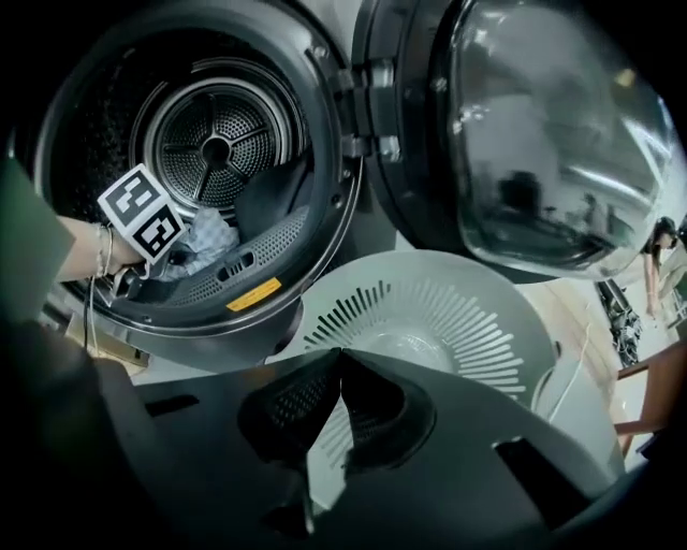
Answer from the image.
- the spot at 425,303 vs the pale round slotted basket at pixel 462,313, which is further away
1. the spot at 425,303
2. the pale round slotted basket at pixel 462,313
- 1
